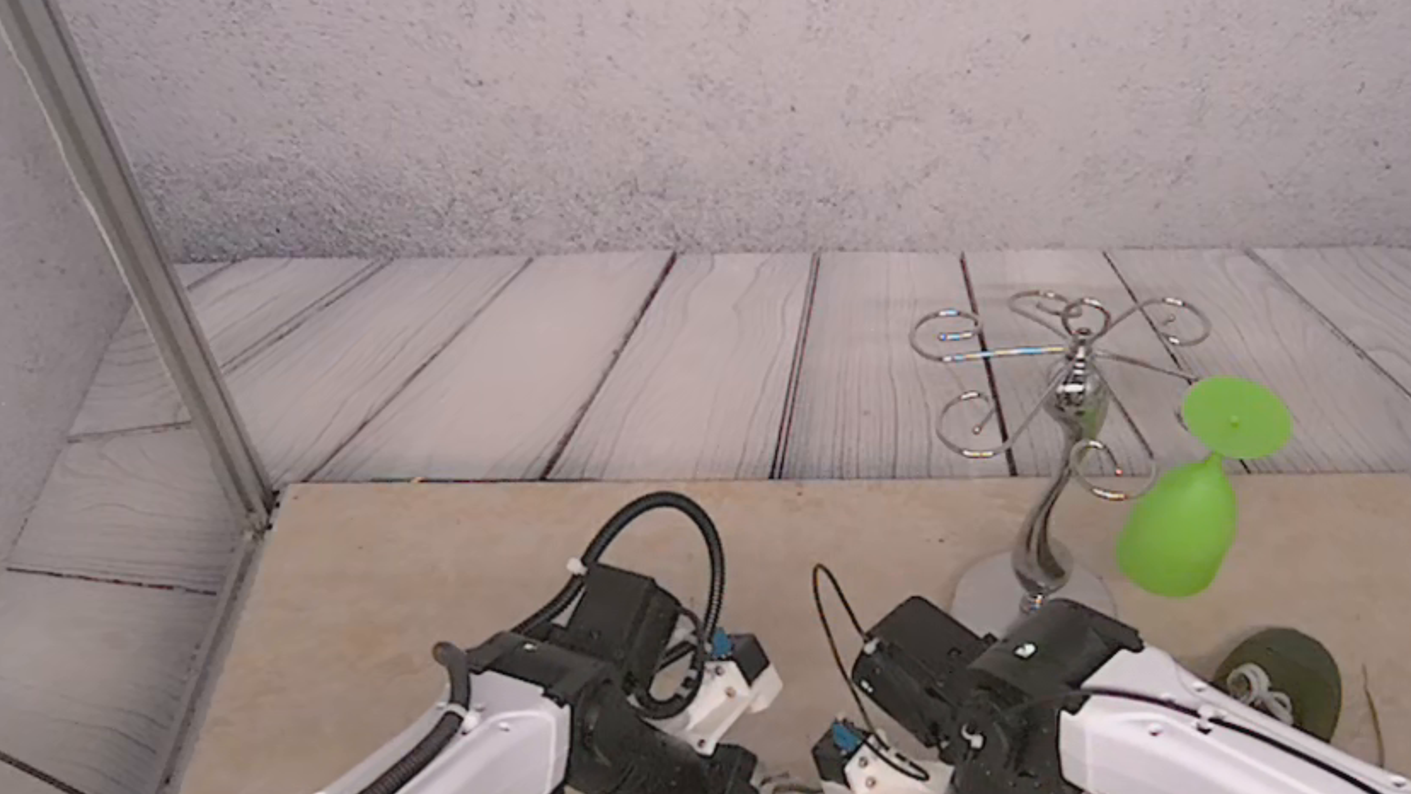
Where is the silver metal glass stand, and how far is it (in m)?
(1086, 350), 0.901 m
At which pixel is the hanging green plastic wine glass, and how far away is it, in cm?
(1173, 530), 96.8 cm
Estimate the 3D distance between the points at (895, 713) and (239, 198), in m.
0.713
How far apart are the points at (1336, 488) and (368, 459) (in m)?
0.941
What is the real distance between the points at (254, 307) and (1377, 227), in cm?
95.4
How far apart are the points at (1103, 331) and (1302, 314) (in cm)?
33.8
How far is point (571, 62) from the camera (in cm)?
95.7
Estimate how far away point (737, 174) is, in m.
1.030
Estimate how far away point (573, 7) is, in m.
0.925
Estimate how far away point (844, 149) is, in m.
1.012
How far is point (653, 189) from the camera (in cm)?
104.2
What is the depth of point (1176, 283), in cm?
110.7
